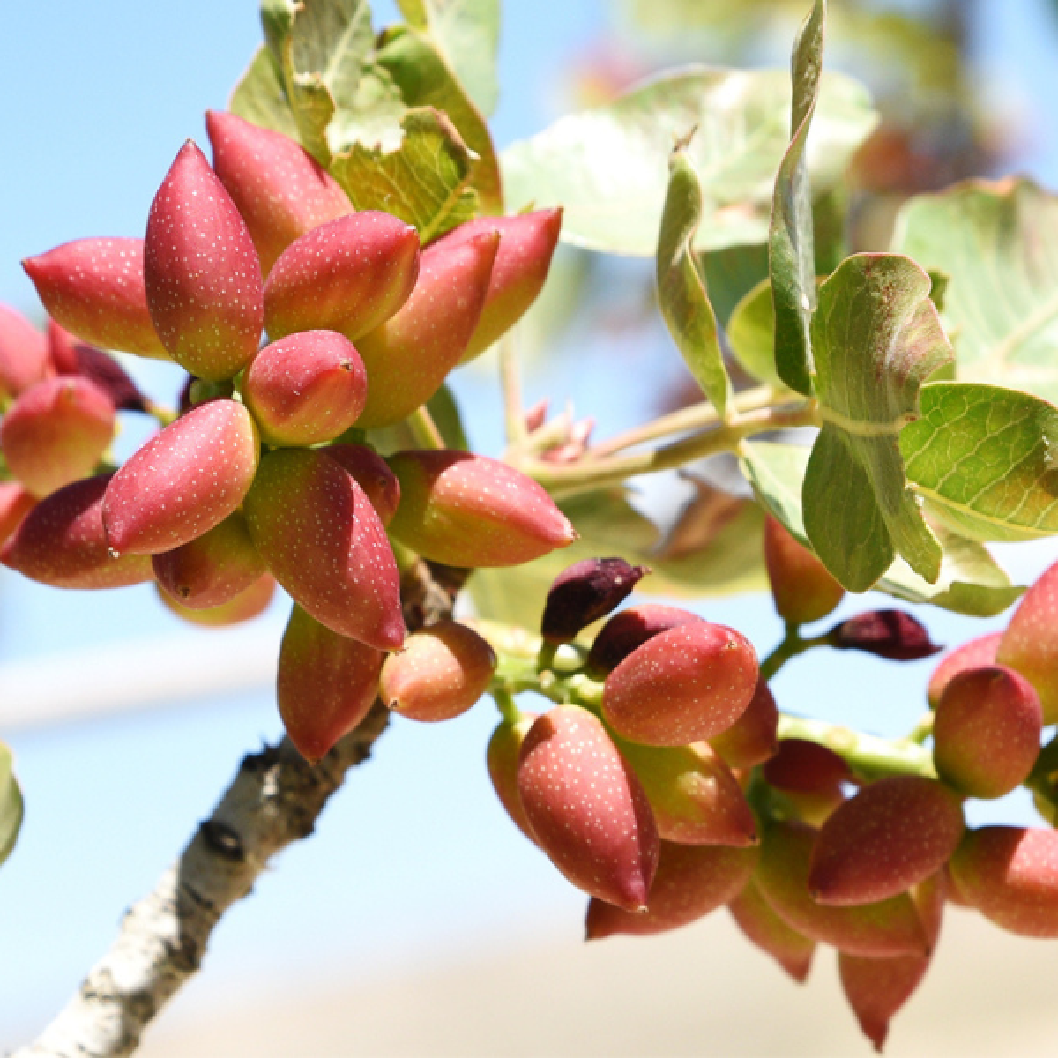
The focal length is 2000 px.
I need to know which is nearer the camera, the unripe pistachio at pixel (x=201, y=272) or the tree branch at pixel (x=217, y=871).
the unripe pistachio
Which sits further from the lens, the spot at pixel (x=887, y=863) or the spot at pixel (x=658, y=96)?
the spot at pixel (x=658, y=96)
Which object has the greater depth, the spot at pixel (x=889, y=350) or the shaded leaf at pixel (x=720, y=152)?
the shaded leaf at pixel (x=720, y=152)
